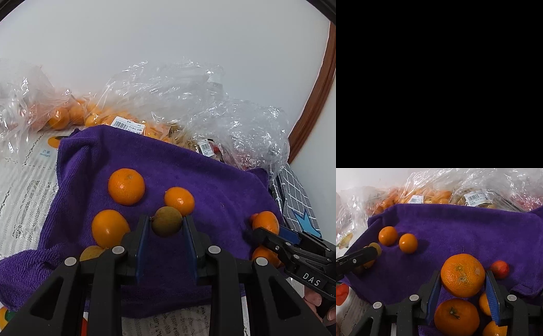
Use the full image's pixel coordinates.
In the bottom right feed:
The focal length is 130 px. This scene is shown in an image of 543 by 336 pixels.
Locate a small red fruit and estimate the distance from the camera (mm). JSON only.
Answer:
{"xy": [499, 269], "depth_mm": 134}

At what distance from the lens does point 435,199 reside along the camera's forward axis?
27.8 centimetres

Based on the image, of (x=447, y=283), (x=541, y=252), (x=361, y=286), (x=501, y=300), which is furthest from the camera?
(x=361, y=286)

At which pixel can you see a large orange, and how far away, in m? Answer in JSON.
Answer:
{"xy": [462, 275], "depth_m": 0.100}

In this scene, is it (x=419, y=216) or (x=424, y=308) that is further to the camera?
(x=419, y=216)

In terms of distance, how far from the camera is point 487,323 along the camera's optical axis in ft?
0.355

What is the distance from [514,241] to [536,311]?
5.66 inches

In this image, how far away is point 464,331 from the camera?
89mm

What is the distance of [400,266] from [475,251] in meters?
0.120

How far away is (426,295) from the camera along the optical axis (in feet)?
0.274

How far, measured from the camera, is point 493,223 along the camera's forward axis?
199mm

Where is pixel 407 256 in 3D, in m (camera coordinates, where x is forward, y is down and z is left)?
(0.206, 0.008, 0.054)

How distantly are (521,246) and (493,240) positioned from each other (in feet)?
0.152

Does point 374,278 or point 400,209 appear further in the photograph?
point 400,209

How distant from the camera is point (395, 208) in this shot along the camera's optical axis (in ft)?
0.956

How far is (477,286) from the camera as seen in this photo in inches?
3.86

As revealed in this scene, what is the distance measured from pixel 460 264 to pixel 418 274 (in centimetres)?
9.0

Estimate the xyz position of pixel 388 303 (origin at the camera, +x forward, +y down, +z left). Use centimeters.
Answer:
(15.3, 7.0, 7.3)

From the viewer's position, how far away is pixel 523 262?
14.6cm
